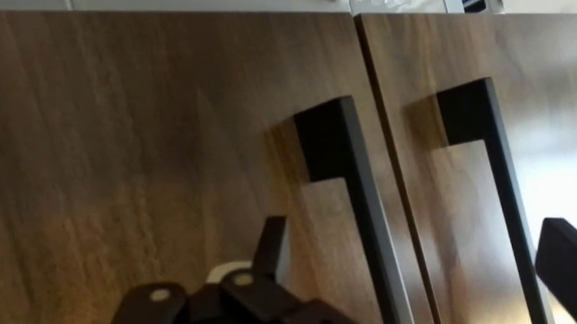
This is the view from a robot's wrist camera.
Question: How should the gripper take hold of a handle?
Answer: Close the fingers around the long bar of the handle, then pull gently and steadily.

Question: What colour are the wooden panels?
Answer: The wooden panels are brown.

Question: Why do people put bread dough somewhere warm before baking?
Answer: Warmth helps the yeast work faster so the dough rises.

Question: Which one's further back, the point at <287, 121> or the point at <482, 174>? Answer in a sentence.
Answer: The point at <482, 174>, it's more distant.

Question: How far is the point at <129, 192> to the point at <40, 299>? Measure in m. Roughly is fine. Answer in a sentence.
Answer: They're about 0.04 metres apart.

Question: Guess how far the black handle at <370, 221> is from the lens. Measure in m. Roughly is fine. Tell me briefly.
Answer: 0.19 metres.

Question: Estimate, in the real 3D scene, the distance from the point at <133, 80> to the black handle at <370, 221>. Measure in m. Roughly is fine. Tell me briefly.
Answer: Approximately 0.11 metres.

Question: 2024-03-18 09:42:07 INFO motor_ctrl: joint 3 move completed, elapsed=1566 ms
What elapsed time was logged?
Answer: The logged elapsed time was 1566 ms.

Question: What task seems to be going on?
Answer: Probably opening or closing a cabinet

